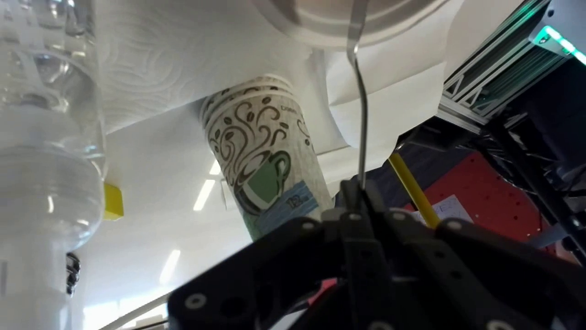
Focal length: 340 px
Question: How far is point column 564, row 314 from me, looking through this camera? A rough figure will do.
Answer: 4 in

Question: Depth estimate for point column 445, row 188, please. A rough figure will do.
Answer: 129 in

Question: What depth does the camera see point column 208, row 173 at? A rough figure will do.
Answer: 14 in

